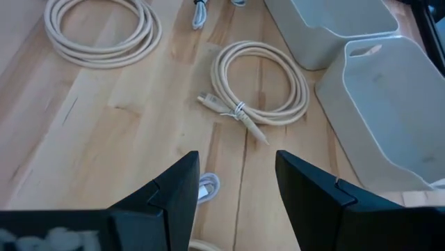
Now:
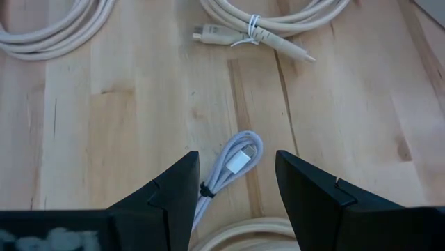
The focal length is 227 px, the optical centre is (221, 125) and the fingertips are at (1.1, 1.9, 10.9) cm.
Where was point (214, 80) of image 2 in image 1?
[201, 132]
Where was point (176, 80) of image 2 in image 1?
[174, 121]
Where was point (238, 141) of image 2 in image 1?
[204, 179]
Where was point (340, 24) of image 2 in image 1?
[291, 129]
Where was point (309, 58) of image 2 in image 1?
[265, 142]
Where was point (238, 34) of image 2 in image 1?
[227, 108]
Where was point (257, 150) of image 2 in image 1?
[214, 189]
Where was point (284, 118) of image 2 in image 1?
[238, 175]
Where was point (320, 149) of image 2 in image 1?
[254, 203]
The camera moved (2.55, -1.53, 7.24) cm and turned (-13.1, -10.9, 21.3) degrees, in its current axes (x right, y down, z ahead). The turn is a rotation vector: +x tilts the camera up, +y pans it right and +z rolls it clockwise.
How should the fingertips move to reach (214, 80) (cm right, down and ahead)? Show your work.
Match in image 1: (201, 132)
Lens distortion: small
Corrected for the turn = (201, 132) rotated by (13.1, 10.9, -21.3) degrees = (238, 79)
Parallax in x = 238 − 214 = 24 px
Pixels from centre = 238 − 221 = 17 px
Depth = (focal length × move right − pixels from centre × move ahead) / parallax = (227 × 2.55 − 17 × 7.24) / 24 = (578.85 − 123.08) / 24 = 455.77 / 24 = 19.0 cm
Right of the camera = (x − centre x) × depth / focal length = (214 − 221) × 19.0 / 227 = -0.6 cm
Down from the camera = (y − centre y) × depth / focal length = (80 − 125) × 19.0 / 227 = -3.8 cm
From the fingertips = (right, down, depth) − fingertips = (-0.6, -3.8, 19.0) − (1.1, 1.9, 10.9) = (-1.7, -5.7, 8.1) cm
Would closing now pinch that exact spot? no
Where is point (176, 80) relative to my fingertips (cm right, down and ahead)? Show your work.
Match in image 1: (174, 121)
Lens distortion: small
Corrected for the turn = (174, 121) rotated by (13.1, 10.9, -21.3) degrees = (209, 79)
Parallax in x = 209 − 176 = 33 px
Pixels from centre = 209 − 221 = -12 px
Depth = (focal length × move right − pixels from centre × move ahead) / parallax = (227 × 2.55 − (-12) × 7.24) / 33 = (578.85 − (-86.88)) / 33 = 665.73 / 33 = 20.2 cm
Right of the camera = (x − centre x) × depth / focal length = (176 − 221) × 20.2 / 227 = -4.0 cm
Down from the camera = (y − centre y) × depth / focal length = (80 − 125) × 20.2 / 227 = -4.0 cm
From the fingertips = (right, down, depth) − fingertips = (-4.0, -4.0, 20.2) − (1.1, 1.9, 10.9) = (-5.1, -5.9, 9.3) cm
Would closing now pinch that exact spot? no
